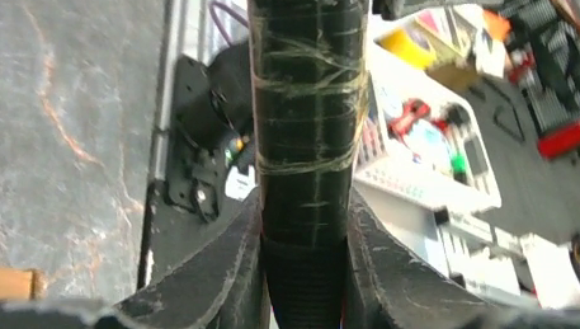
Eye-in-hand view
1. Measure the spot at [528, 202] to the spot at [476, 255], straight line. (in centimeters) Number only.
276.3
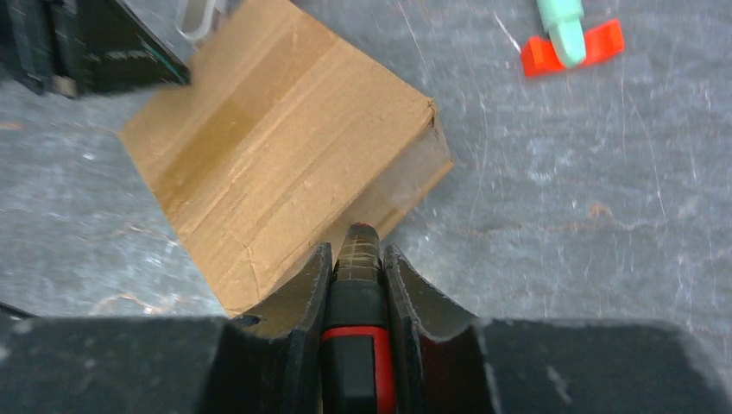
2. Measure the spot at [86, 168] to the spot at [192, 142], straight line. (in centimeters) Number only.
18.5
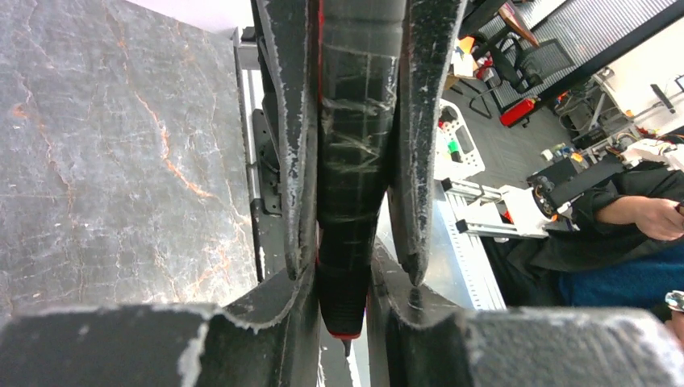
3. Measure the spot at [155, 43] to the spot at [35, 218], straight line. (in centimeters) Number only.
32.9
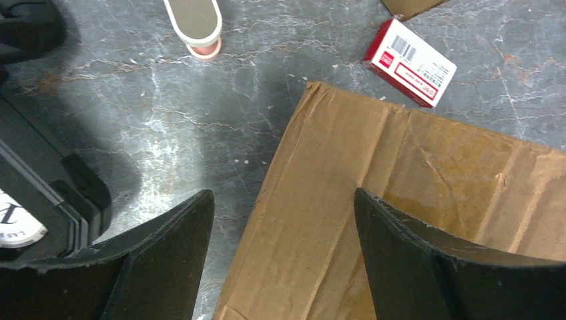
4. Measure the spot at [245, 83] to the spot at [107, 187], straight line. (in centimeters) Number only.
11.5
